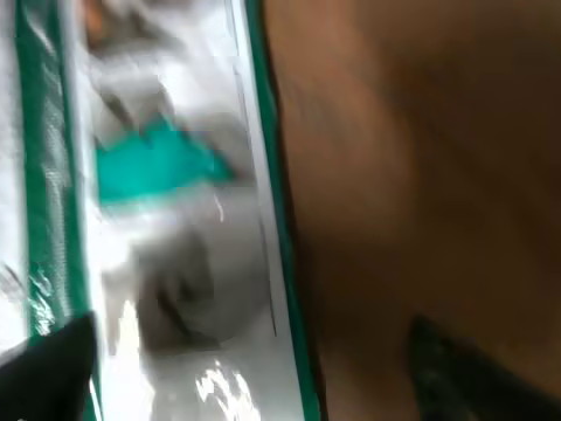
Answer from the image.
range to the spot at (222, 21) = 127 mm
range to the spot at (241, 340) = 121 mm
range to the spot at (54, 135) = 123 mm
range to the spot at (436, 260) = 123 mm
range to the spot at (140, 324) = 120 mm
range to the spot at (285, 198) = 124 mm
